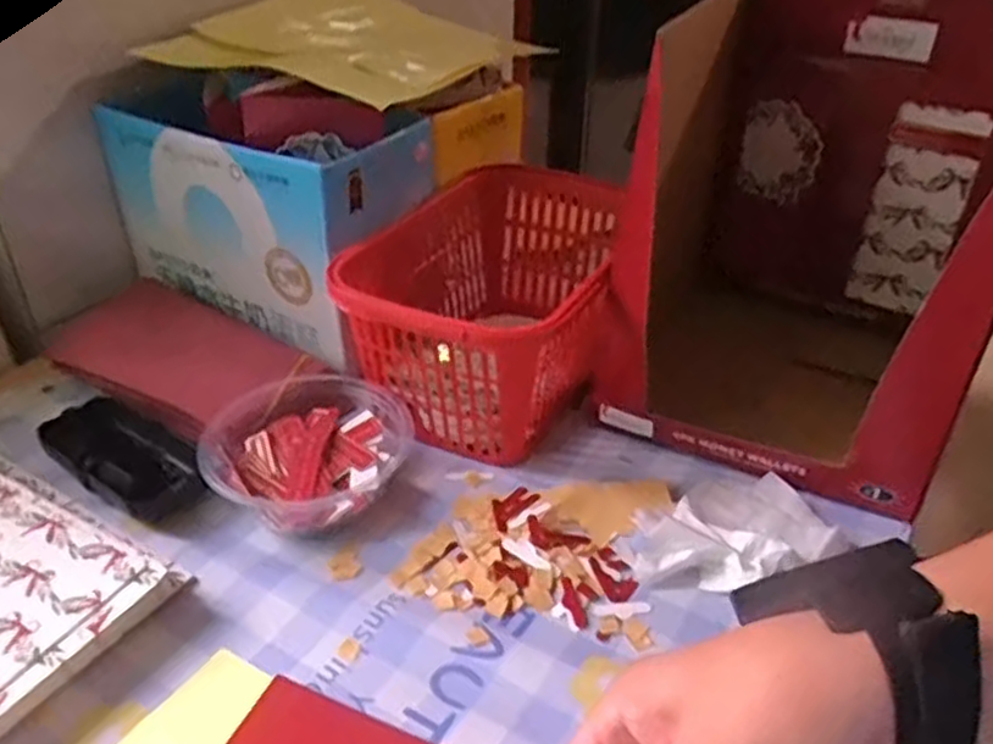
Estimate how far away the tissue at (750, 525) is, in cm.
45.3
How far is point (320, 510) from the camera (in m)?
0.456
